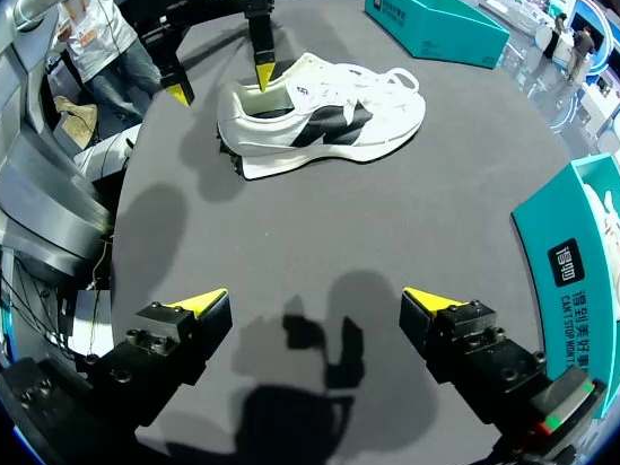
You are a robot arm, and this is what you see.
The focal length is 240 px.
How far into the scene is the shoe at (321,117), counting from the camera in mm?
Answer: 242 millimeters
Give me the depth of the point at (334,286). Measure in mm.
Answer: 255 millimeters
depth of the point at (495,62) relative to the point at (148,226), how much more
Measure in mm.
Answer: 94 millimeters
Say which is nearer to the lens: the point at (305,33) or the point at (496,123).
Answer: the point at (496,123)
